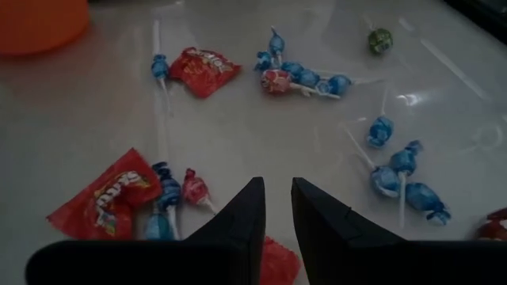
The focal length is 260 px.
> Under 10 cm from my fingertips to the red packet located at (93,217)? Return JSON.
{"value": false}
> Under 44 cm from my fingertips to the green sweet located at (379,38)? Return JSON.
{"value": true}
